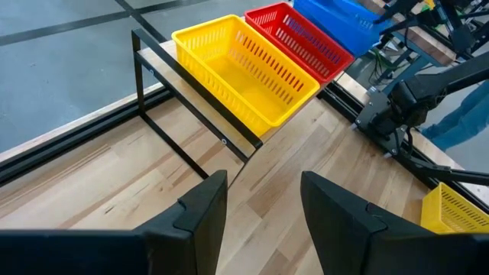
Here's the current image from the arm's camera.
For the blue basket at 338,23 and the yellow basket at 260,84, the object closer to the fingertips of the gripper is the yellow basket.
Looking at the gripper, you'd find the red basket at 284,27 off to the right in this shot.
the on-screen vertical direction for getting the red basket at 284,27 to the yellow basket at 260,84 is down
